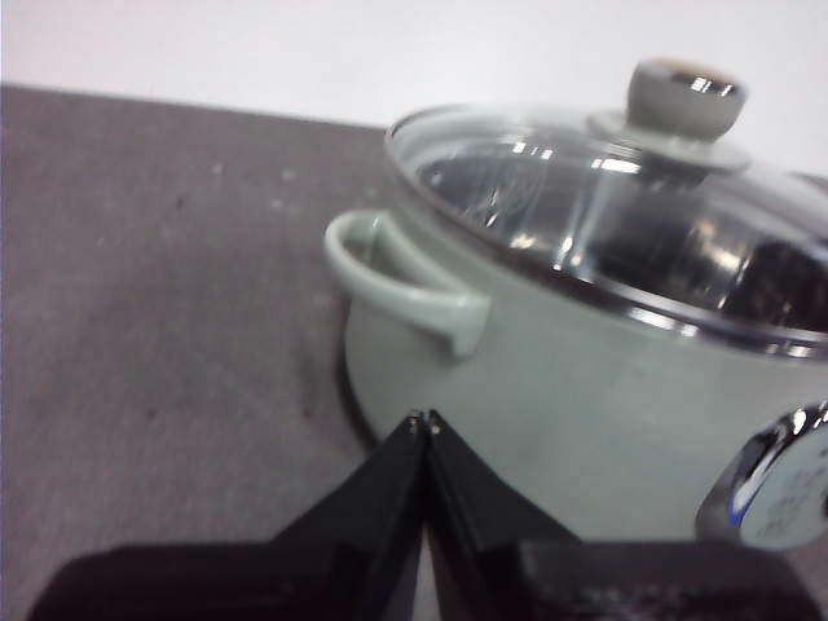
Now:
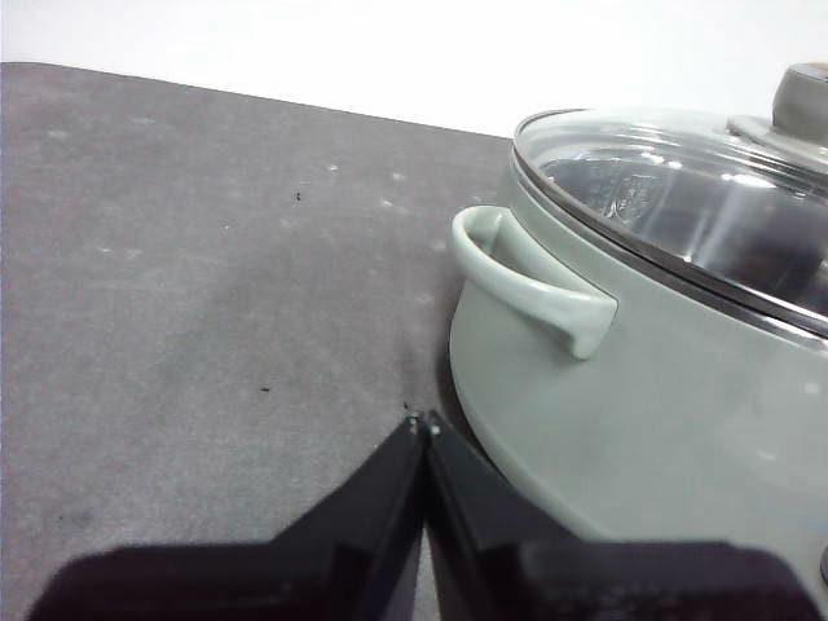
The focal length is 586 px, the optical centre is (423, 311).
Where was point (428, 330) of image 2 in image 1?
[326, 333]
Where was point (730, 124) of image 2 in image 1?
[589, 120]
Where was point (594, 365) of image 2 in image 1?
[475, 361]
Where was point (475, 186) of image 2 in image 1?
[371, 181]
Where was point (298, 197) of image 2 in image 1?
[179, 203]
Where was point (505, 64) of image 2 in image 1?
[390, 56]
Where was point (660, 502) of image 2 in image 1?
[545, 485]
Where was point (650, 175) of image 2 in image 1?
[526, 165]
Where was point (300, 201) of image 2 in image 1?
[182, 207]
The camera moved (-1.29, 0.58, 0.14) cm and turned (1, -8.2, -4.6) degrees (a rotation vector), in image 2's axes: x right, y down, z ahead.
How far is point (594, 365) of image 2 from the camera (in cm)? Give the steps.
Same point in image 1: (475, 361)
Lens distortion: small
With the camera's turn undone = (475, 361) rotated by (-1, 8.2, 4.6) degrees = (557, 380)
Shift in x = 557 − 594 = -37 px
Pixels from centre = 557 − 423 = 134 px
Depth = (focal length × move right − pixels from centre × move ahead) ÷ shift = (586 × (-1.29) − 134 × 0.14) ÷ (-37) = (-755.94 − 18.76) ÷ (-37) = -774.7 ÷ (-37) = 20.9 cm
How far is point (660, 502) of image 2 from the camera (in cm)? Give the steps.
Same point in image 1: (545, 485)
Lens distortion: small
With the camera's turn undone = (545, 485) rotated by (-1, 8.2, 4.6) degrees = (621, 517)
Shift in x = 621 − 660 = -39 px
Pixels from centre = 621 − 423 = 198 px
Depth = (focal length × move right − pixels from centre × move ahead) ÷ shift = (586 × (-1.29) − 198 × 0.14) ÷ (-39) = (-755.94 − 27.72) ÷ (-39) = -783.66 ÷ (-39) = 20.1 cm
